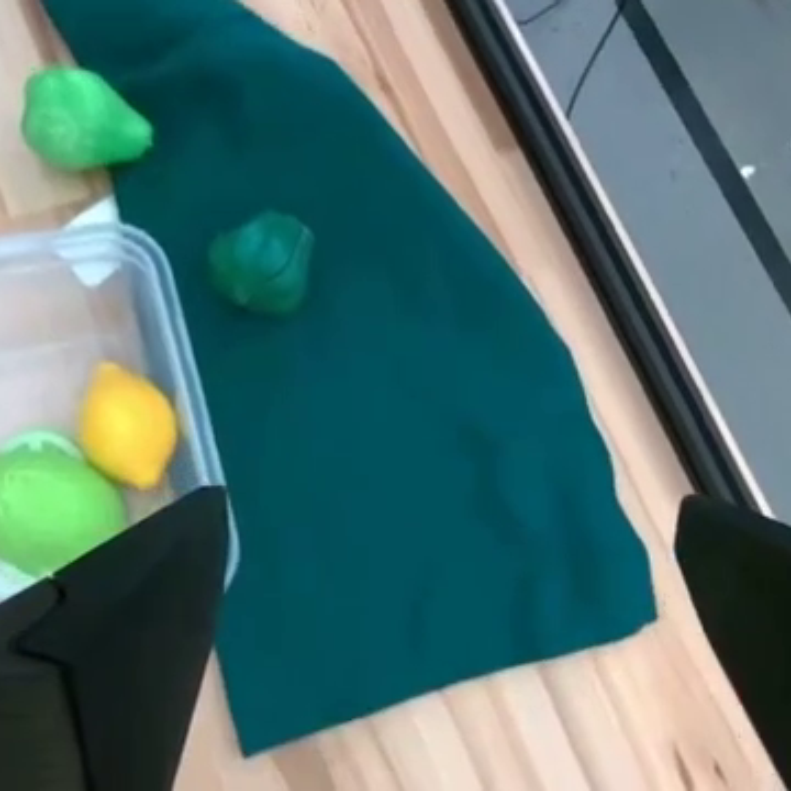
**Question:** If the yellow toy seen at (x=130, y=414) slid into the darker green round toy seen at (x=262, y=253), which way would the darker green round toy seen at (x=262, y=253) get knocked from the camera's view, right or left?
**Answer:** right

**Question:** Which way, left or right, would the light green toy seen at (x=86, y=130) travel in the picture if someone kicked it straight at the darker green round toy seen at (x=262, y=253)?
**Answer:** right

